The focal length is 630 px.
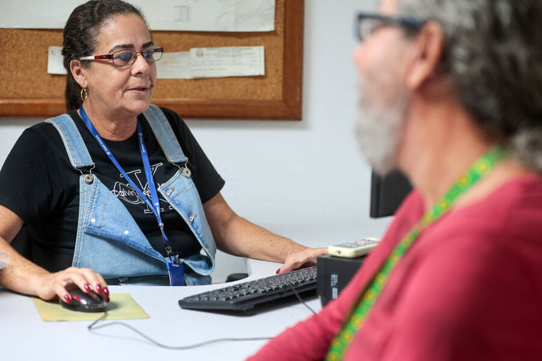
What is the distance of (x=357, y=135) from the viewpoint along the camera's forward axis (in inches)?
27.6

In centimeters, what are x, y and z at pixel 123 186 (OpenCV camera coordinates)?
(-38, 2, 162)

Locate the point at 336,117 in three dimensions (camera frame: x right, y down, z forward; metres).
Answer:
(0.25, -0.24, 2.37)

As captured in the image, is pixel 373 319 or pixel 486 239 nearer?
pixel 486 239

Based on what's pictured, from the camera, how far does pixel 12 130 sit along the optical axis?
87.4 inches

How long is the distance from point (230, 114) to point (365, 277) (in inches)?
61.2

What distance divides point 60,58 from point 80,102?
1.43 ft

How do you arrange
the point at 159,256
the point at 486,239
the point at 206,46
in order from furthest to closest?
1. the point at 206,46
2. the point at 159,256
3. the point at 486,239

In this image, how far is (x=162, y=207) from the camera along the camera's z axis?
1.66 metres

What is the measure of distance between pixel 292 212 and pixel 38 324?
1.37 m

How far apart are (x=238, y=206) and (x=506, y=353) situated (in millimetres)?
1873

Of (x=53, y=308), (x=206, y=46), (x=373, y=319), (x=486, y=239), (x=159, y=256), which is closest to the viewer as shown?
(x=486, y=239)

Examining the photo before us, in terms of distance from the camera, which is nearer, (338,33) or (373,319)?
(373,319)

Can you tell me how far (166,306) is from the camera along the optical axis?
4.10 ft

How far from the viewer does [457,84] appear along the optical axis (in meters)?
0.58

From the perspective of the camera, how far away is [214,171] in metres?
1.89

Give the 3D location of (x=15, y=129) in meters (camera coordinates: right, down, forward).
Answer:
(-0.90, -0.18, 2.22)

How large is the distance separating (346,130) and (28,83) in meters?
1.16

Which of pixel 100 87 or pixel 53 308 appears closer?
pixel 53 308

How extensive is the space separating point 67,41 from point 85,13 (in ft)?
0.36

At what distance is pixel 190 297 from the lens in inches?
48.9

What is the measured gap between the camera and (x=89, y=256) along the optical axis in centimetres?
154

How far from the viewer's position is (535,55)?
56 centimetres
